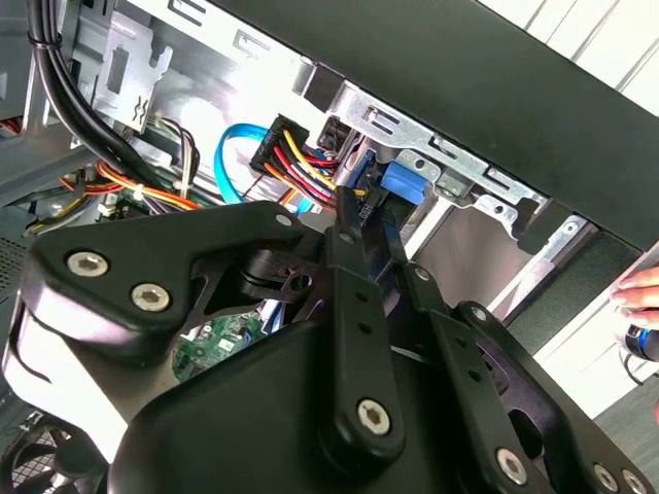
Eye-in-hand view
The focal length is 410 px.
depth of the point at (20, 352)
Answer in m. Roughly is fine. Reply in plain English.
Along the camera's viewing axis, the point at (20, 352) is 0.08m out.
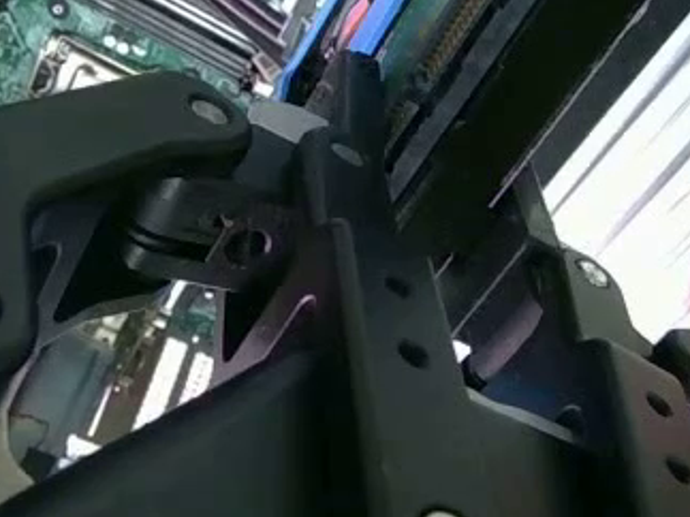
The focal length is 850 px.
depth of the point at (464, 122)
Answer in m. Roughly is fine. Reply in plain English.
Along the camera's viewing axis, the point at (464, 122) is 0.13m out.
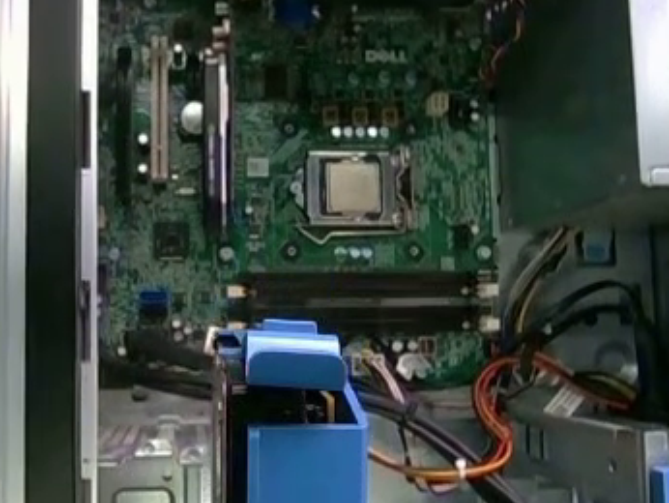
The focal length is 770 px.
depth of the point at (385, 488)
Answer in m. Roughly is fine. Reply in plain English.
Along the camera's viewing axis, the point at (385, 488) is 0.47m out.
